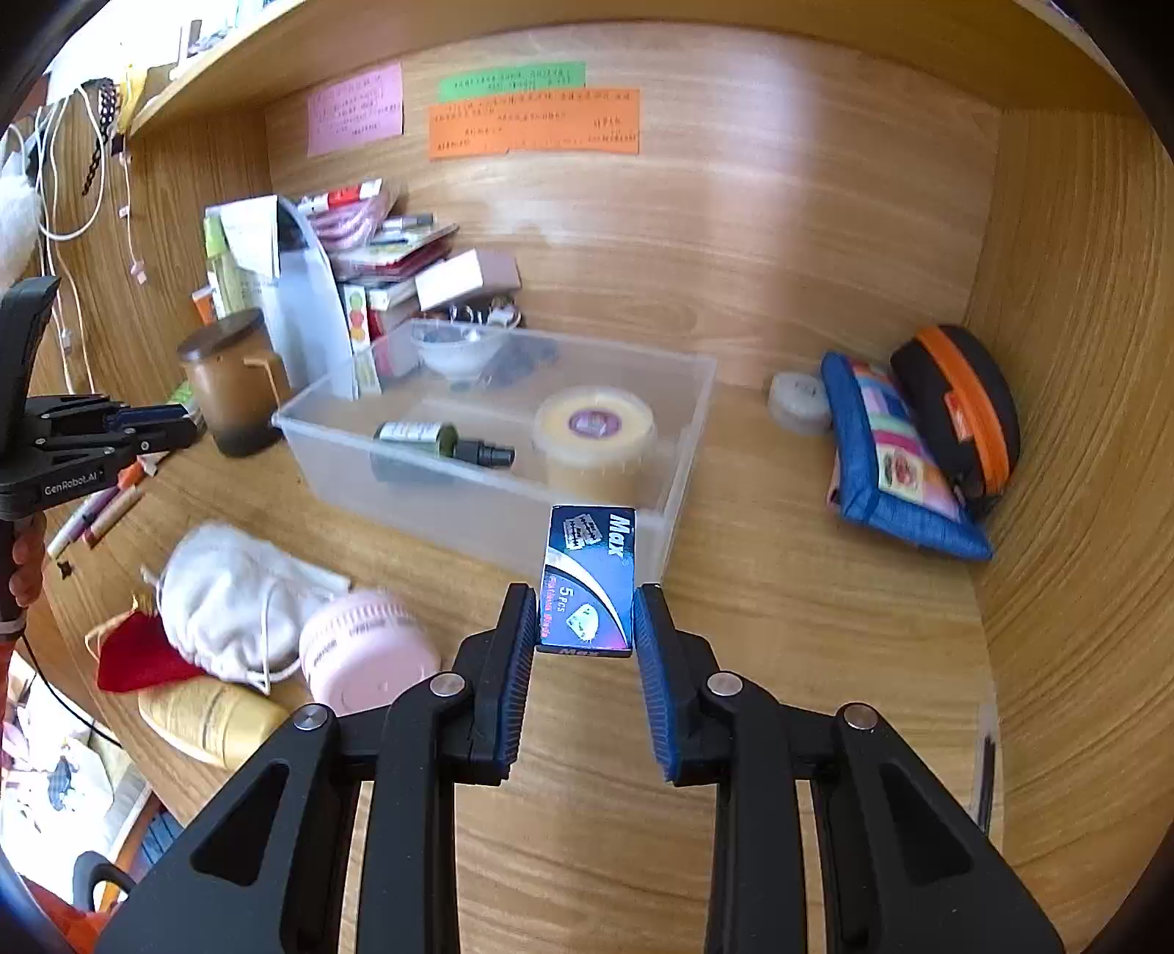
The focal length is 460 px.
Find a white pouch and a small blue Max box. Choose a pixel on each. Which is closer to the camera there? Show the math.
White pouch: at (238, 601), depth: about 16.8 cm
Small blue Max box: at (588, 577), depth: about 12.3 cm
Depths: 12.3 < 16.8
Answer: small blue Max box
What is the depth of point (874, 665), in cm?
20.0
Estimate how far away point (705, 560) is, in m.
0.262
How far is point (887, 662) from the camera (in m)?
0.200
